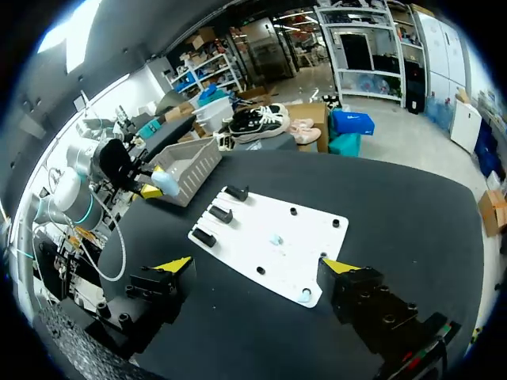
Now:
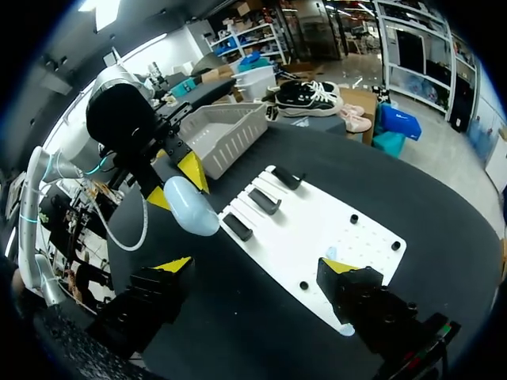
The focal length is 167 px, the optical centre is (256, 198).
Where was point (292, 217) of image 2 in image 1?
[244, 221]
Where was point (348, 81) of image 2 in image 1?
[303, 96]
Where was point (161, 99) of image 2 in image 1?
[130, 142]
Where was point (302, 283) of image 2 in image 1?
[258, 269]
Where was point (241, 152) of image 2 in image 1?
[202, 181]
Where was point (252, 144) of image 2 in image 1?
[210, 173]
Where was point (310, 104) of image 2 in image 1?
[259, 128]
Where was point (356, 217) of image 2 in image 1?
[294, 209]
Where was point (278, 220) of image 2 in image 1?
[234, 226]
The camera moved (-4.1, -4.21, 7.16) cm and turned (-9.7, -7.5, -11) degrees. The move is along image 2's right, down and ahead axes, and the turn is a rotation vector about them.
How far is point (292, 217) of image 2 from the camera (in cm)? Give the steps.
Match in image 1: (244, 221)
Lens distortion: small
Without the rotation = (244, 221) rotated by (9.7, 7.5, 11) degrees = (264, 192)
Disparity in x = 264 - 292 = -28 px
Pixels from centre = 264 - 256 = 8 px
Depth = (focal length · move right - pixels from centre · move ahead) / disparity = (167 · (-4.1) - 8 · 7.16) / (-28) = (-684.7 - 57.28) / (-28) = -741.98 / (-28) = 26.5 cm
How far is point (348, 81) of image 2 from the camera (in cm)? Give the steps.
Match in image 1: (303, 96)
Lens distortion: too large to triangulate
Depth ≈ 207.5 cm
